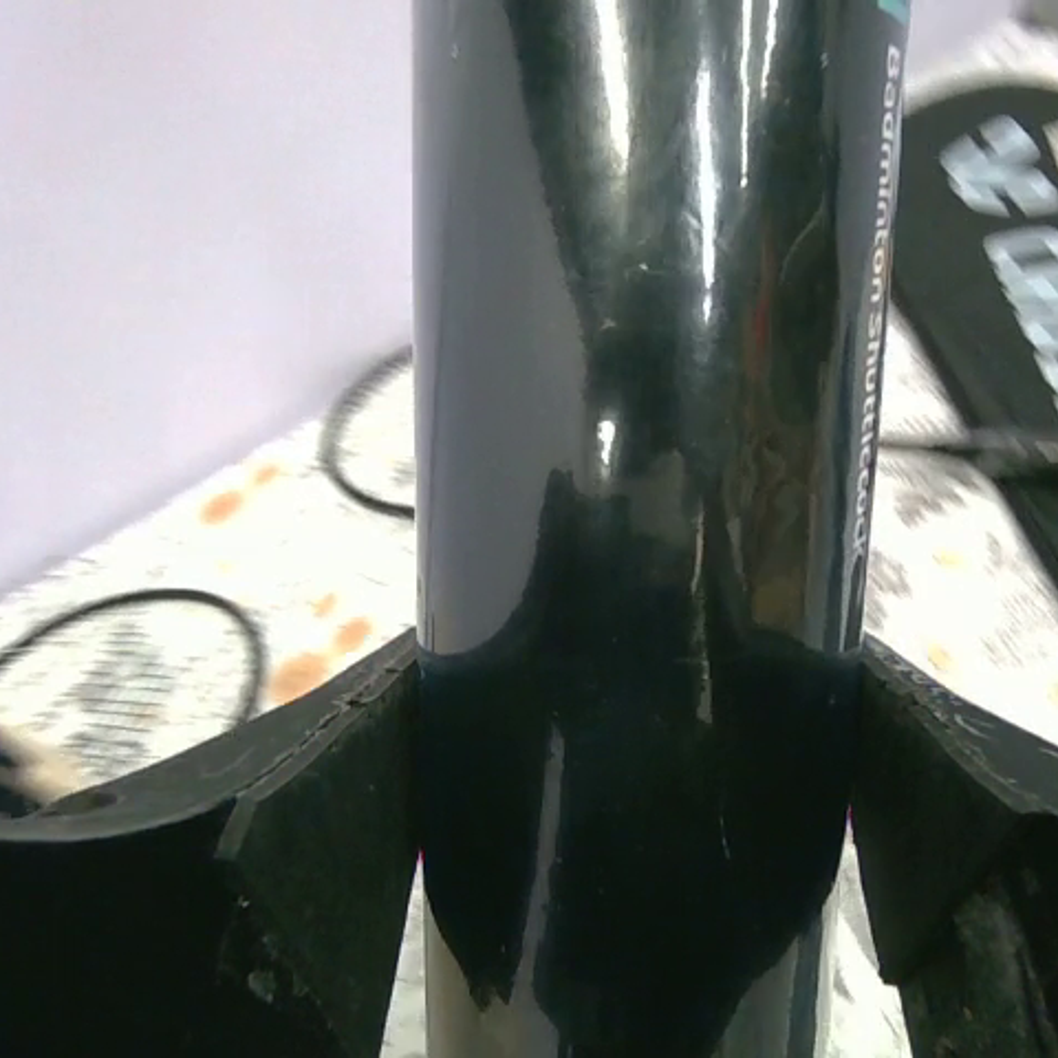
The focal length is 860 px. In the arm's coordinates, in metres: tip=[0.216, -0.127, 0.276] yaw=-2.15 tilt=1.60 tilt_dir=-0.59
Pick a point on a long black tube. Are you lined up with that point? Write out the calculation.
Long black tube: at (657, 177)
Spot straight below the gripper: (638, 648)
Error right in the image ≈ 0.023 m
Error up in the image ≈ 0.004 m
Image right, in the arm's axes = (cos(yaw), sin(yaw)) = (cos(-2.15), sin(-2.15)) = (-0.547, -0.837)
Image up, in the arm's axes = (-sin(yaw), cos(yaw)) = (0.837, -0.547)
Move = error right * image right + error up * image up = 0.023 * (-0.547, -0.837) + 0.004 * (0.837, -0.547) = (-0.009, -0.021) m
Goal = tip + move = (0.216, -0.127) + (-0.009, -0.021) = (0.207, -0.148) m
Length of the move = sqrt((-0.009)^2 + (-0.021)^2) = 0.023 m
Lined up (within 0.02 m)? 0.023 >= 0.02, so no
